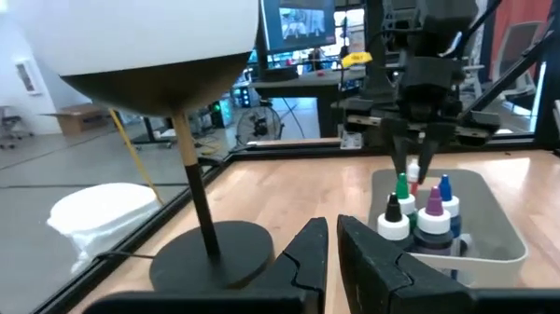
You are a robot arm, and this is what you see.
The bottle at (393, 225) sits 17 centimetres from the gripper's fingertips.
